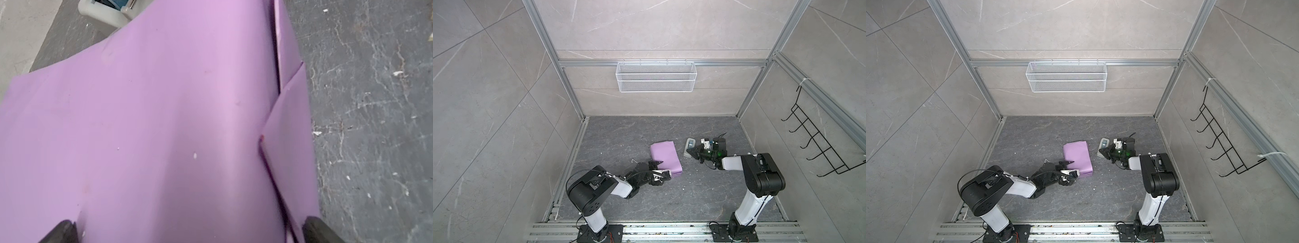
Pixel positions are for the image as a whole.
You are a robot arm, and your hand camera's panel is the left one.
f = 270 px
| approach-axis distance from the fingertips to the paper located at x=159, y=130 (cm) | 1.7 |
